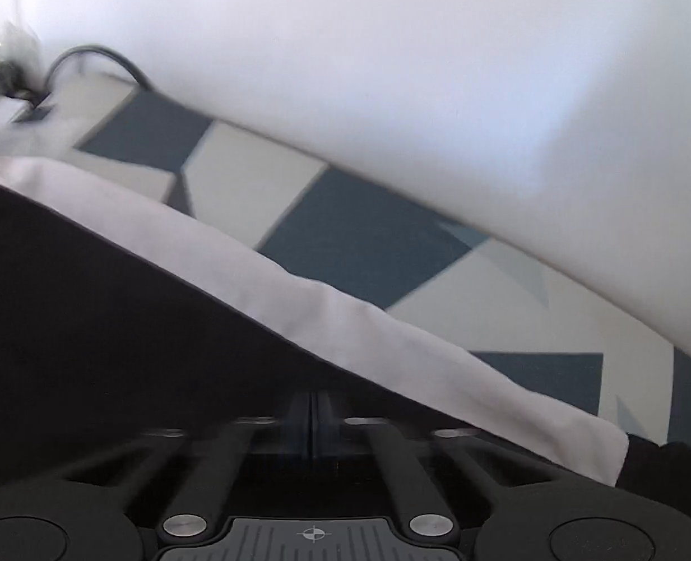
How much distance lies between point (488, 258) and the white wall at (385, 53), point to point? Answer in a sentence. Answer: I'd say 12.8 centimeters.
Estimate the distance from the camera to the blue-and-white patterned sheet at (357, 238). Answer in a sentence. Answer: The blue-and-white patterned sheet at (357, 238) sits about 22.3 centimeters away.
Please report the distance between the lens and the white wall at (385, 53). Answer in a sentence. Answer: I'd say 19.3 centimeters.
Report the depth value at the trousers at (49, 305). Tell me briefly. Answer: Roughly 16.8 centimeters from the viewpoint.
In this photo, does point (534, 346) lie less than 9 centimeters from the point the shot was taken from? Answer yes or no. Answer: No
How far off is point (69, 357) from whoever took this picture? Tell me briefly. Answer: Around 15.5 centimeters.
How far is the trousers at (49, 305) from the blue-and-white patterned sheet at (357, 238)? Tell me briefly. Answer: Somewhere around 16.8 centimeters.
